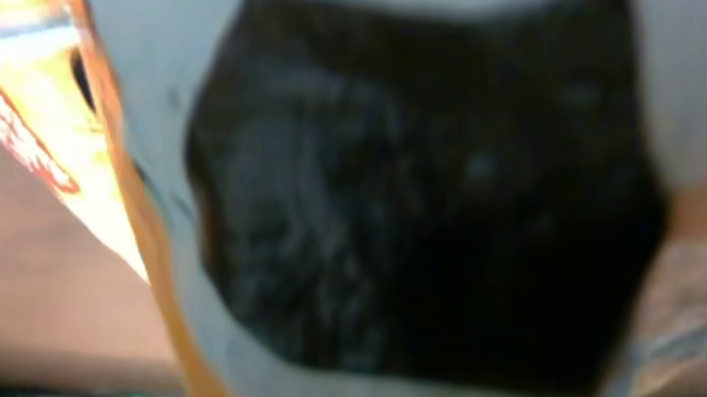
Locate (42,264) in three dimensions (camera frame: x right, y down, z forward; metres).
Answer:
(-0.133, 0.028, 0.209)

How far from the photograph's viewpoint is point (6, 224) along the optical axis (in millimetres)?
185

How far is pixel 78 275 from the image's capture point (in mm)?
215

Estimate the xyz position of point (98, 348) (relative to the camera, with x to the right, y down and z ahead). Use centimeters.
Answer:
(-15.1, 8.9, 29.1)

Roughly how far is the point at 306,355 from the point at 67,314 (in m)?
0.26

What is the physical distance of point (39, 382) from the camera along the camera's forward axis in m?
0.36

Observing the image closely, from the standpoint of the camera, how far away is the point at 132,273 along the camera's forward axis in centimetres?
20.8

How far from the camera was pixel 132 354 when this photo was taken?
29.3cm

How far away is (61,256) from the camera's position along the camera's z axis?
0.663ft

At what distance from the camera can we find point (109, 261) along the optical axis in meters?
0.20

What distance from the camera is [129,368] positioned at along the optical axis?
0.32 m

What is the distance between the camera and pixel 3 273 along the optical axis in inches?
8.71

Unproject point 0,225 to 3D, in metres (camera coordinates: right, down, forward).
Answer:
(-0.135, 0.010, 0.186)
